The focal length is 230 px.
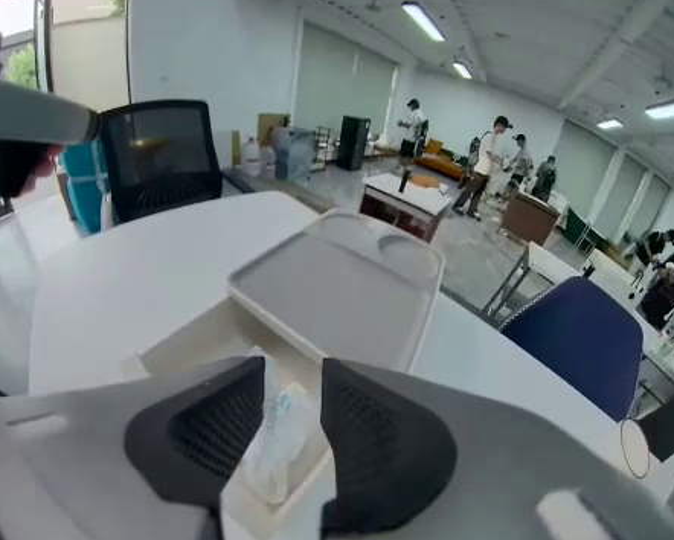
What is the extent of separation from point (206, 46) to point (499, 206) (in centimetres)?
566.5

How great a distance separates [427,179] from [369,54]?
117.30 inches

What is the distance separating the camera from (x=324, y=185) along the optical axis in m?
3.480

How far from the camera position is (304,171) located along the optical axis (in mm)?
3318

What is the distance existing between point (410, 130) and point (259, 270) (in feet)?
17.000

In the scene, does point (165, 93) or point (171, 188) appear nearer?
point (171, 188)

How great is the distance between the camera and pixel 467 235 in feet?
9.846

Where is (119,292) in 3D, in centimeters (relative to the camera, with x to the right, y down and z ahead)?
(-31.0, 4.1, 24.3)

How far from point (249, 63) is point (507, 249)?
14.125 ft

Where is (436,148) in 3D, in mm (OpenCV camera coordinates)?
(2654, -3013, 5323)

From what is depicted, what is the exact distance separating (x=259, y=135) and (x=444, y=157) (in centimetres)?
465.2

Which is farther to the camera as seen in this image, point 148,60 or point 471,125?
point 471,125

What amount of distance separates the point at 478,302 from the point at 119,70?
4.492 m

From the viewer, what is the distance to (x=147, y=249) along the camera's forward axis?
318mm

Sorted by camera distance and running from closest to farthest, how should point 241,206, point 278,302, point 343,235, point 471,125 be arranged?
point 278,302 → point 343,235 → point 241,206 → point 471,125

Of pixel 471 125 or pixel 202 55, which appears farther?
pixel 471 125

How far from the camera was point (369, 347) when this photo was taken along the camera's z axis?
0.206 m

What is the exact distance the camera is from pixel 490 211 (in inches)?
160.45

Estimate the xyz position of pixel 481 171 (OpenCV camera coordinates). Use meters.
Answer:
(2.276, -1.446, 3.170)

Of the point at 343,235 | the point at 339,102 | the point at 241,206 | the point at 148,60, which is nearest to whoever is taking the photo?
the point at 343,235

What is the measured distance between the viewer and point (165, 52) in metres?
1.383

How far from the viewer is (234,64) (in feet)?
6.627

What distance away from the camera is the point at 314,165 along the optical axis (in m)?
3.837
